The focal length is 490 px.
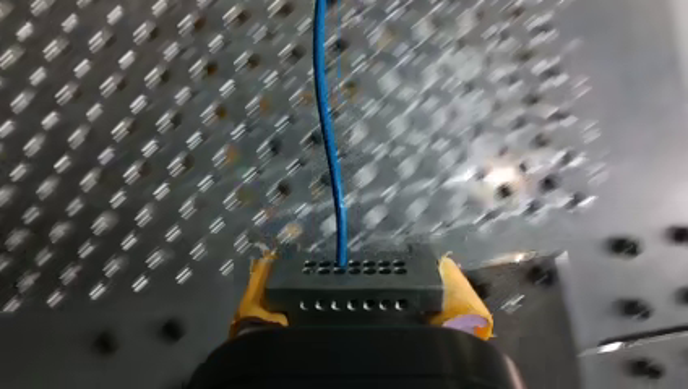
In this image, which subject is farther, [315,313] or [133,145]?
[133,145]

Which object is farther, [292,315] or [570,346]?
[570,346]

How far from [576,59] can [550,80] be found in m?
0.015

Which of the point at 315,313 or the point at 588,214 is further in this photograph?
the point at 588,214

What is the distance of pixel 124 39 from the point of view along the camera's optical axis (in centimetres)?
21.3

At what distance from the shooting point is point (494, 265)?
0.221 metres

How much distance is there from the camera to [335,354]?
7.7 cm

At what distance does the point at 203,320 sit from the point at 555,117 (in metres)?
0.184

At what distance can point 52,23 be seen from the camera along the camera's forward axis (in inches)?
8.36

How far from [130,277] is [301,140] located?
99 mm

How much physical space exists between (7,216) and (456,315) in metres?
0.207

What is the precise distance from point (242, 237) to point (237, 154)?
0.122ft

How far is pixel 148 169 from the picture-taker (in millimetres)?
218

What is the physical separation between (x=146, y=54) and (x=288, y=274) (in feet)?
0.489

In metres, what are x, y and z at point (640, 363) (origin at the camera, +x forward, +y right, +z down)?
(0.228, 0.137, 0.072)

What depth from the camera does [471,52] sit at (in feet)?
0.713

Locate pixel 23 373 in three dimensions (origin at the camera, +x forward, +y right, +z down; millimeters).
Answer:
(224, -148, 76)

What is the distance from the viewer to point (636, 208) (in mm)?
223

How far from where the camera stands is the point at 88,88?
215 mm

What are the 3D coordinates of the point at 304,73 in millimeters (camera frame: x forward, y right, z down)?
(216, -19, -60)

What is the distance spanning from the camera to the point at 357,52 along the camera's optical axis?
0.709 ft
